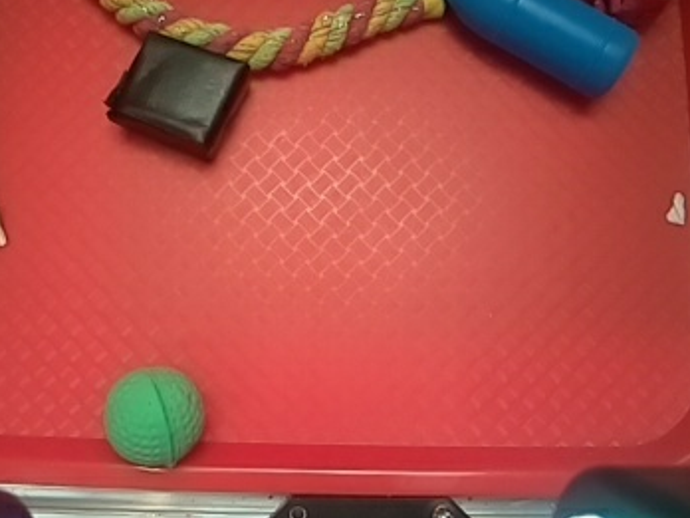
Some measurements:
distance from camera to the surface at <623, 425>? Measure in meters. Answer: It's roughly 0.297 m from the lens.
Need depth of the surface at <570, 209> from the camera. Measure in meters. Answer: Around 0.311 m.
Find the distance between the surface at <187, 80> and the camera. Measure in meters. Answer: Its depth is about 0.287 m.
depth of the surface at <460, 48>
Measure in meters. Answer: About 0.317 m from the camera.
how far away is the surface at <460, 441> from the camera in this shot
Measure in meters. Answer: It's 0.289 m away.
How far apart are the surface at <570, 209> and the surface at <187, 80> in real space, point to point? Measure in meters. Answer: The distance is about 0.183 m.
